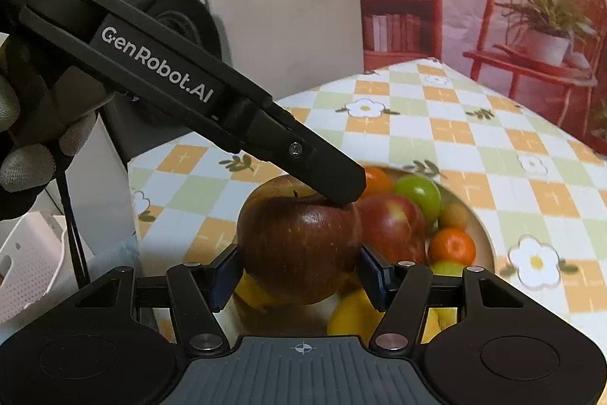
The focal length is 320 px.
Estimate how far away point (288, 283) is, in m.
0.119
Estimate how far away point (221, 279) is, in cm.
10.6
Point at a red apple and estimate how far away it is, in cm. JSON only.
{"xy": [298, 243], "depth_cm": 11.5}
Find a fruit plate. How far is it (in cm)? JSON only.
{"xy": [237, 319], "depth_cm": 20.8}
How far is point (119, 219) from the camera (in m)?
0.911
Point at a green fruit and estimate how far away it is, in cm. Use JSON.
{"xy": [420, 190], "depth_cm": 22.9}
